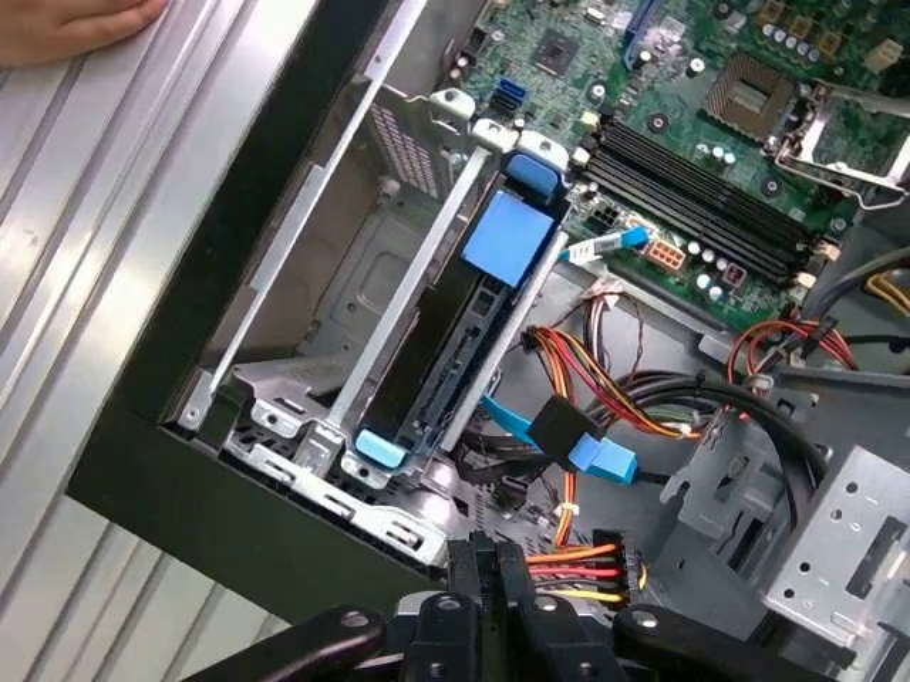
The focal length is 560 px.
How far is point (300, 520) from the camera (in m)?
0.176
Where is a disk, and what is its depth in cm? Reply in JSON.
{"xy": [455, 343], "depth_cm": 19.3}
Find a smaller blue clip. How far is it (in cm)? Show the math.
Location: (381, 448)
Edges: (356, 437), (401, 461)
Size in the image = sqrt((401 - 356)**2 + (461 - 437)**2) = 51 px
Real size ~ 1.7 cm
Depth = focal length * real size / size in the image = 560 * 1.7 / 51 = 18.7 cm
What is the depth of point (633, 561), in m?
0.173
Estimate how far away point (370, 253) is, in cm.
34.3
